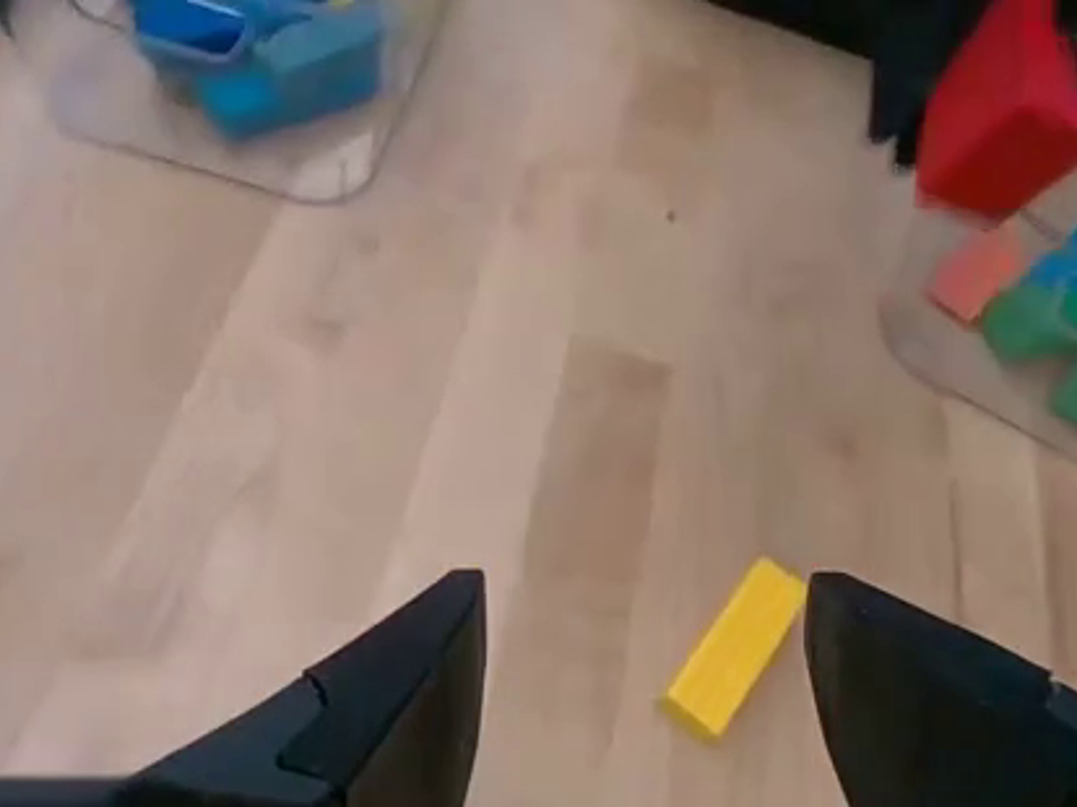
Query: Suppose the yellow block at (732, 654) and the red block at (1010, 131) swapped spots. In the image, which side of the red block at (1010, 131) would the yellow block at (732, 654) then be on: left or right?
Result: right
Query: In a y-up frame laid over the photo, is the y component of the offset vector from the red block at (1010, 131) toward the yellow block at (732, 654) negative or positive?
Result: negative
Query: If the camera's near clipping plane were pushed steadily outward, which of the yellow block at (732, 654) or the red block at (1010, 131) would get clipped first?
Result: the red block
Query: If the yellow block at (732, 654) were put where the red block at (1010, 131) is and the red block at (1010, 131) where the yellow block at (732, 654) is, would the red block at (1010, 131) be moving toward the camera?
Result: no
Query: To reach the red block at (1010, 131) from the image centre, should the gripper move away from or towards the image's right edge?
Result: towards
